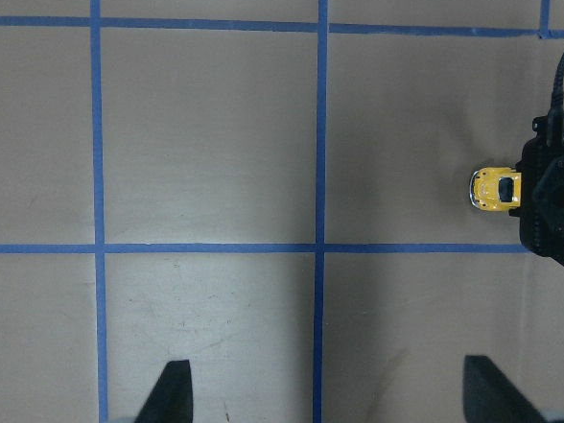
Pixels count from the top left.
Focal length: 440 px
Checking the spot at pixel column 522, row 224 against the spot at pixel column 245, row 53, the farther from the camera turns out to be the spot at pixel column 245, row 53.
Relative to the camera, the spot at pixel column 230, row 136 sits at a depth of 484 millimeters.
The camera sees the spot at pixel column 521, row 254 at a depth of 505 millimeters.
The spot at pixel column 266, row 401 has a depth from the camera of 510 millimeters.
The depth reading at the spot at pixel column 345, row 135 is 488 millimeters.
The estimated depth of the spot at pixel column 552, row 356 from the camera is 516 millimeters.
